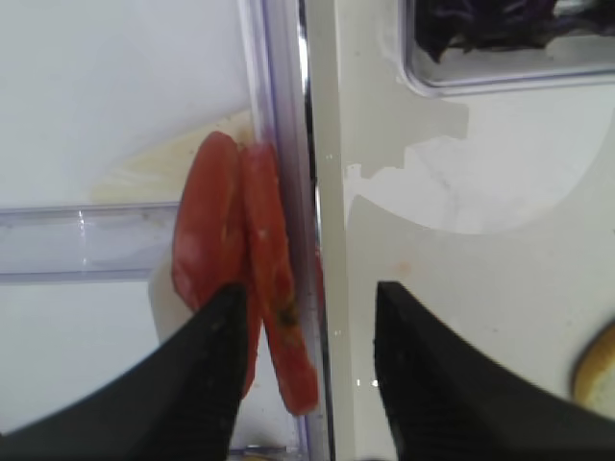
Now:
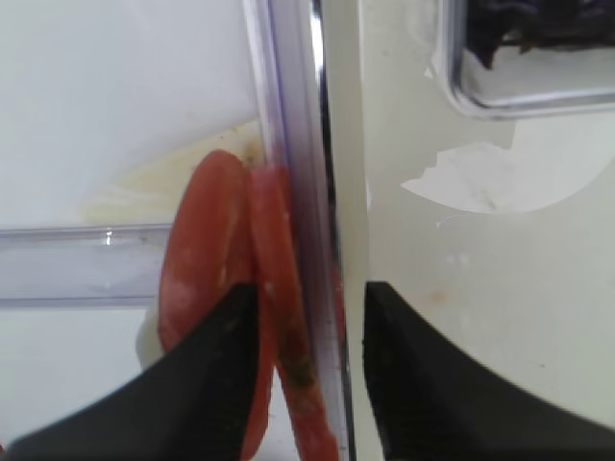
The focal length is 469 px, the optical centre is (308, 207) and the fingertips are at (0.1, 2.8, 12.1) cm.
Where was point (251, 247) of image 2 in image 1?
[244, 215]
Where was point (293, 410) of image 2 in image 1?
[277, 352]
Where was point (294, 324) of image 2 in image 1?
[282, 266]
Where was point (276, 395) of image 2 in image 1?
[261, 351]
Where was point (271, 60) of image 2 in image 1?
[263, 57]
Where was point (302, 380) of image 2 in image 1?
[286, 320]
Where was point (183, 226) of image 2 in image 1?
[190, 192]
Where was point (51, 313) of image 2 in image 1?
[54, 287]
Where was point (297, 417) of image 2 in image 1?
[282, 352]
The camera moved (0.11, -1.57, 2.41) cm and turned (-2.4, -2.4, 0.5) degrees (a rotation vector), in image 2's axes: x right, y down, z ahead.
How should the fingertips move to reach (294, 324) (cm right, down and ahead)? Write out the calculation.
Match in image 1: (282, 266)
Lens distortion: small
Without the rotation = (282, 266) rotated by (2.4, 2.4, -0.5) degrees = (302, 246)
Disparity in y = 246 - 324 = -78 px
Pixels from centre = 246 - 207 = 39 px
Depth = (focal length · move down - pixels from centre · move ahead) / disparity = (469 · (-1.57) - 39 · 2.41) / (-78) = (-736.33 - 93.99) / (-78) = -830.32 / (-78) = 10.6 cm
Right of the camera = (x - centre x) · depth / focal length = (294 - 308) · 10.6 / 469 = -0.3 cm
Down from the camera = (y - centre y) · depth / focal length = (324 - 207) · 10.6 / 469 = 2.6 cm
From the fingertips = (right, down, depth) - fingertips = (-0.3, 2.6, 10.6) - (0.1, 2.8, 12.1) = (-0.4, -0.2, -1.5) cm
Between the fingers? yes
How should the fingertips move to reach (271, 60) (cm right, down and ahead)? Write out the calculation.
Match in image 1: (263, 57)
Lens distortion: small
Without the rotation = (263, 57) rotated by (2.4, 2.4, -0.5) degrees = (281, 36)
Disparity in y = 36 - 60 = -24 px
Pixels from centre = 36 - 207 = -171 px
Depth = (focal length · move down - pixels from centre · move ahead) / disparity = (469 · (-1.57) - (-171) · 2.41) / (-24) = (-736.33 - (-412.11)) / (-24) = -324.22 / (-24) = 13.5 cm
Right of the camera = (x - centre x) · depth / focal length = (271 - 308) · 13.5 / 469 = -1.1 cm
Down from the camera = (y - centre y) · depth / focal length = (60 - 207) · 13.5 / 469 = -4.2 cm
From the fingertips = (right, down, depth) - fingertips = (-1.1, -4.2, 13.5) - (0.1, 2.8, 12.1) = (-1.2, -7.0, 1.4) cm
Between the fingers? no
